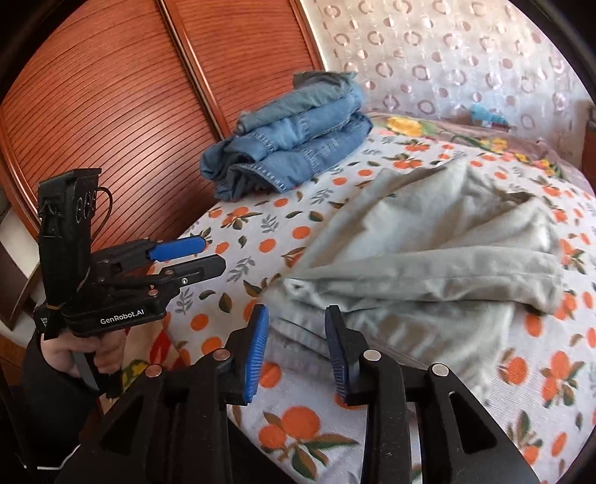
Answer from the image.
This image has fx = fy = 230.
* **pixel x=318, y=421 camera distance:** 11 cm
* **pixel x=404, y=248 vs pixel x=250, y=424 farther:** Pixel x=404, y=248
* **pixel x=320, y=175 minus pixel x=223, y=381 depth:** 26 cm
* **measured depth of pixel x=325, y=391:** 12 cm
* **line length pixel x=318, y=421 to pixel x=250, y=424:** 4 cm
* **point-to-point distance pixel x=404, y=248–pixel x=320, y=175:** 20 cm
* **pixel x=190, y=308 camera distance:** 20 cm
